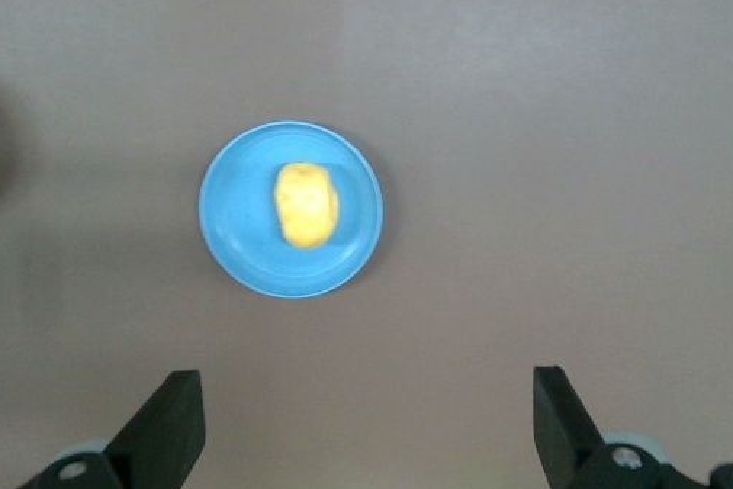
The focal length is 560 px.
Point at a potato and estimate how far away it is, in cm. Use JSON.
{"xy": [304, 193], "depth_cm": 58.7}
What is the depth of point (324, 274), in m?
0.638
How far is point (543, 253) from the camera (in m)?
0.653
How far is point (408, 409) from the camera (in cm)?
67.9
